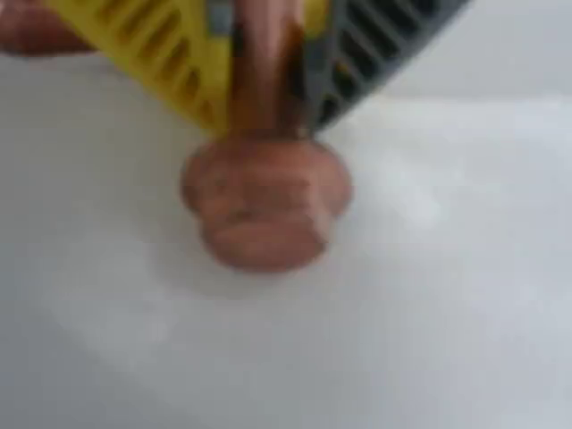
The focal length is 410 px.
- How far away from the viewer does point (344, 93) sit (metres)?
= 0.083
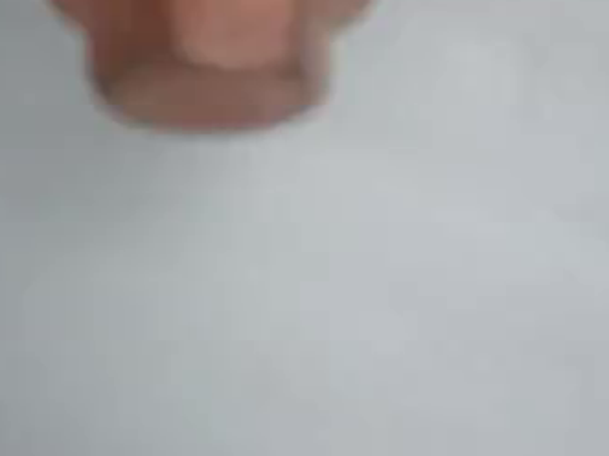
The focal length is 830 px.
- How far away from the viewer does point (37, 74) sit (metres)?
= 0.172
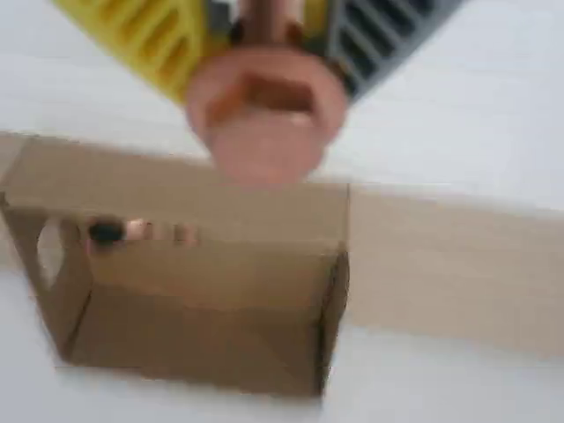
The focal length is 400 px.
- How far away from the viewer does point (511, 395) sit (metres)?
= 0.312
